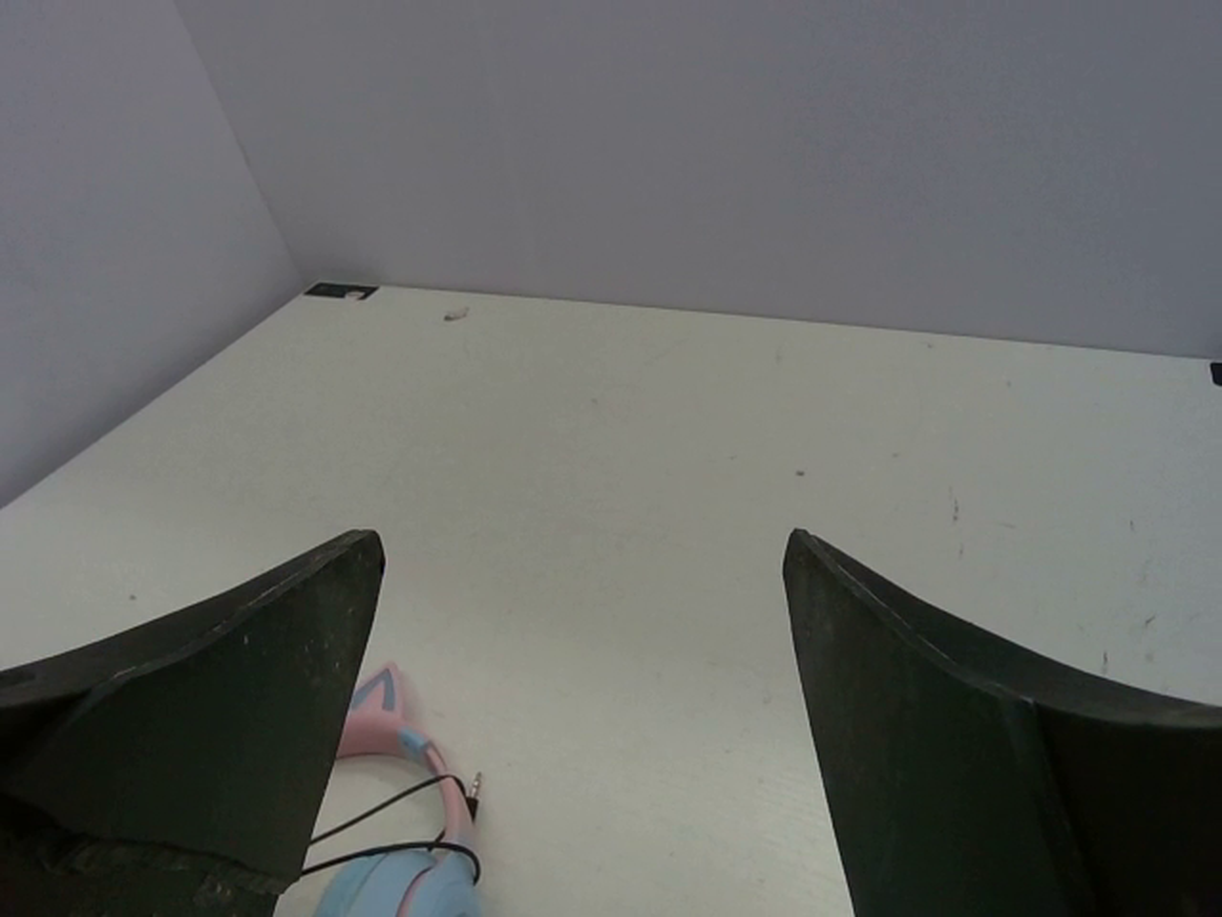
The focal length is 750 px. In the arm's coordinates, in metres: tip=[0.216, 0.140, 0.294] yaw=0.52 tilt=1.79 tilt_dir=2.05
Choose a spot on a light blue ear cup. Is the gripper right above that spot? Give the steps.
Light blue ear cup: at (371, 887)
Spot straight below the gripper: below the image
Offset right in the image ≈ -0.133 m
Offset up in the image ≈ 0.029 m
Image right, in the arm's axes = (cos(yaw), sin(yaw)) = (cos(0.52), sin(0.52)) = (0.868, 0.497)
Image up, in the arm's axes = (-sin(yaw), cos(yaw)) = (-0.497, 0.868)
Move = offset right × image right + offset up × image up = -0.133 × (0.868, 0.497) + 0.029 × (-0.497, 0.868) = (-0.130, -0.041) m
Goal = tip + move = (0.216, 0.140) + (-0.130, -0.041) = (0.086, 0.099) m
Length of the move = √((-0.130)² + (-0.041)²) = 0.136 m
Lined up (within 0.02 m)? 0.136 ≥ 0.02, so no
